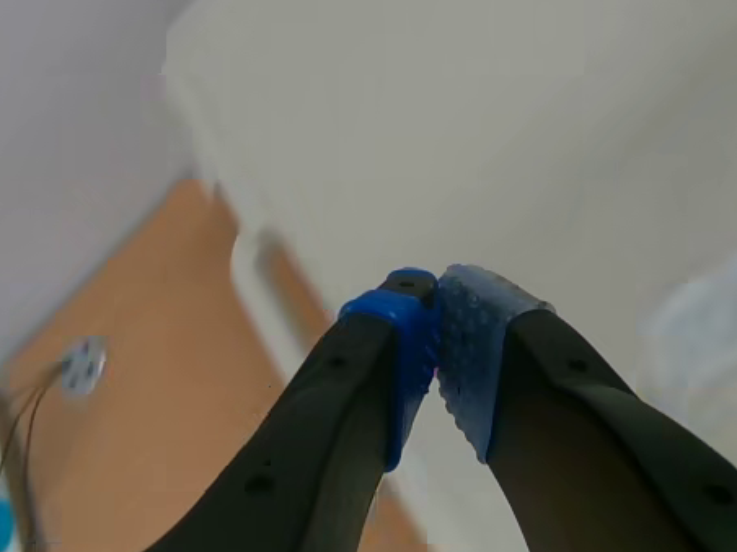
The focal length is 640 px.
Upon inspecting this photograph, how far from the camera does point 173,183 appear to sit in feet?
2.529

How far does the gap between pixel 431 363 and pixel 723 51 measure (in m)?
0.247

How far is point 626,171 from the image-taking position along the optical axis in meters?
0.286

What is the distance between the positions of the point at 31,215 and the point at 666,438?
2.484 ft

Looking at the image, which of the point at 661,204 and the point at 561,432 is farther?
the point at 661,204

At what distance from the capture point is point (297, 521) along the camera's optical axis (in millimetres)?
61

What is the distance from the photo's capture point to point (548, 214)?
29.8 cm

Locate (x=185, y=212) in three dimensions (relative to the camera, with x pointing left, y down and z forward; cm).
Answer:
(21.3, -7.4, 75.0)

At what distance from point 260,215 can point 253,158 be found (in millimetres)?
43

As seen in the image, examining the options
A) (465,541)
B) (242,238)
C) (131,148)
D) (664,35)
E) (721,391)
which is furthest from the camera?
(131,148)

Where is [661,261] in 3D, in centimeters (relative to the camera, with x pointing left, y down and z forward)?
(-12.3, -0.6, 26.6)

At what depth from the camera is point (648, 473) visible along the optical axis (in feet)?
0.213

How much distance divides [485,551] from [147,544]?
1.556 feet

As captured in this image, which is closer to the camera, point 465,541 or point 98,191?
point 465,541

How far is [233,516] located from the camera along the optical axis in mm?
61

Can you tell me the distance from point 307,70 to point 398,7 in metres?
0.069

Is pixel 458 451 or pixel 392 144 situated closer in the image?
pixel 458 451

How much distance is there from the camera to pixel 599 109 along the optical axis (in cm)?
30.2

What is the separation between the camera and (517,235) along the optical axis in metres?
0.301

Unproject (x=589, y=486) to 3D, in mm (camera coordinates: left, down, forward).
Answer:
(-26, 25, 75)

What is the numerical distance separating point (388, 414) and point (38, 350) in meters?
0.815

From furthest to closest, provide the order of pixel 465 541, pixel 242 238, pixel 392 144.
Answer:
pixel 242 238 > pixel 392 144 > pixel 465 541

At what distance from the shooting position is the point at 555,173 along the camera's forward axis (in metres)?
0.303
